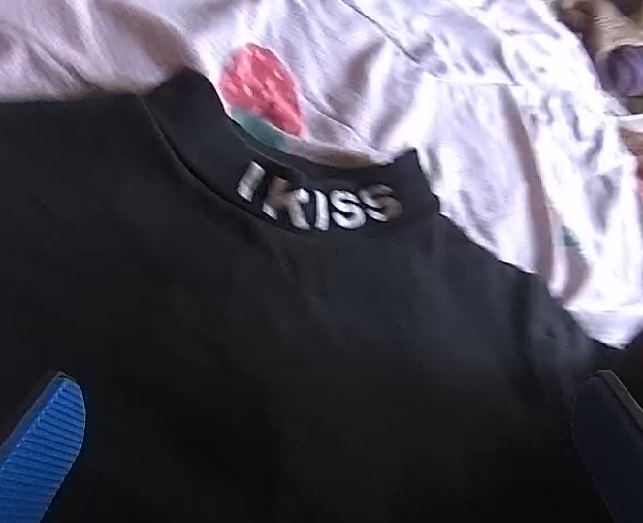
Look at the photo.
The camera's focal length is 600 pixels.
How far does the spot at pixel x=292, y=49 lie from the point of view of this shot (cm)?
33.6 centimetres.

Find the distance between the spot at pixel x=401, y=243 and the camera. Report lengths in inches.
11.9 inches.

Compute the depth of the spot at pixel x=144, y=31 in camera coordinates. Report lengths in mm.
262 millimetres.

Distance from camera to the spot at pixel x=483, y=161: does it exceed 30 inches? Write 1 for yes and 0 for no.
0

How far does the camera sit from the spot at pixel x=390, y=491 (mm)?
233 millimetres.

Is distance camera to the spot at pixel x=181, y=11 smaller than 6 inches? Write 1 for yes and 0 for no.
0

